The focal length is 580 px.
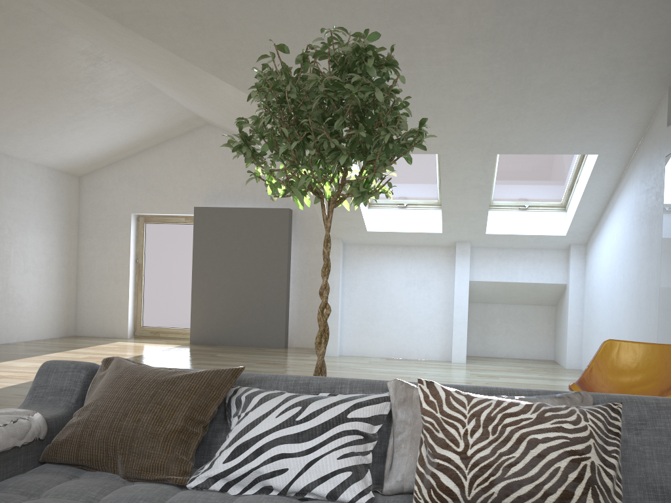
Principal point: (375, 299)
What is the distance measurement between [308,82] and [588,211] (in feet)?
19.2

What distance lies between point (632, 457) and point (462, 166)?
16.8 feet

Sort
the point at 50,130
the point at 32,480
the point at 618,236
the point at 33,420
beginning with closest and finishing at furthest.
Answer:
1. the point at 32,480
2. the point at 33,420
3. the point at 618,236
4. the point at 50,130

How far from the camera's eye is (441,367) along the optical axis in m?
7.64

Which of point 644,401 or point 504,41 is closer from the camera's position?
point 644,401

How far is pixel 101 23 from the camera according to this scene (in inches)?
207

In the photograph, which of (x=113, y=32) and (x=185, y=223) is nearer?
(x=113, y=32)

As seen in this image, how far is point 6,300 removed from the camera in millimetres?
8579

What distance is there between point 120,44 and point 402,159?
3.27 metres

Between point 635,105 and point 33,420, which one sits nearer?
point 33,420

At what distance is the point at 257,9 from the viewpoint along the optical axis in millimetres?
4666

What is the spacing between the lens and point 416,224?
806 centimetres

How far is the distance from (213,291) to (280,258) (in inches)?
49.5

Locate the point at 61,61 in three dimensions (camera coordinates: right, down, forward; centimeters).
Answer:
(-367, -278, 678)

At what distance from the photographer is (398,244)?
847 cm

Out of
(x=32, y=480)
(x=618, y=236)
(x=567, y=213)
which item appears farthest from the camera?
(x=567, y=213)

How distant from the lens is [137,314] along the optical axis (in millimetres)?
10196

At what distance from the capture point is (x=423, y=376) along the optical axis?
6.81 meters

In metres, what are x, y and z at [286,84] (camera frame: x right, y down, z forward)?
(-0.34, -0.82, 2.21)

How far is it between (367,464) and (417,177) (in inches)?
244

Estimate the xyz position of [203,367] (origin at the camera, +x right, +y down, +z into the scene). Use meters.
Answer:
(-2.03, 0.80, 6.85)

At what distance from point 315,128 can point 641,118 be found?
14.4 ft

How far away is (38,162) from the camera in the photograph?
9.05m
